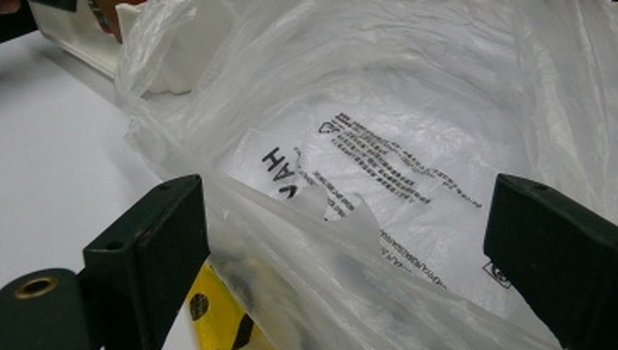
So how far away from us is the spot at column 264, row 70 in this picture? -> 0.270 m.
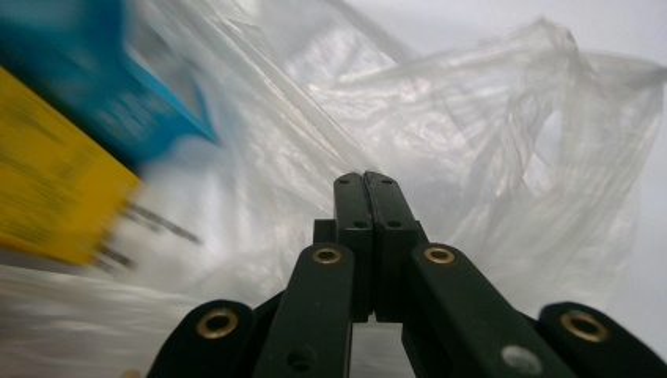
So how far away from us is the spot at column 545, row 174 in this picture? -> 0.144 m.
